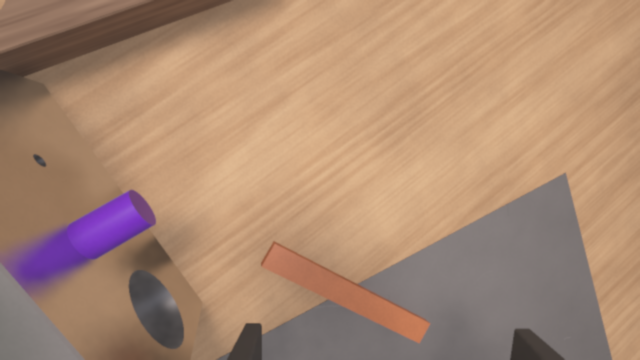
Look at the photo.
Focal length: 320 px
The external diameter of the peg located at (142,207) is 1.1 cm.
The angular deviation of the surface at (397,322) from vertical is 90 degrees.
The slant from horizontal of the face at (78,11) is 0 degrees.
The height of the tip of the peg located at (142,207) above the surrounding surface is 1.7 cm.
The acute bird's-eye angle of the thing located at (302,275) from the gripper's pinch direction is 30 degrees.
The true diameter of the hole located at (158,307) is 2.7 cm.
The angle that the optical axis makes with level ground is 74 degrees.
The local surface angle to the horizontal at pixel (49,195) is 90 degrees.
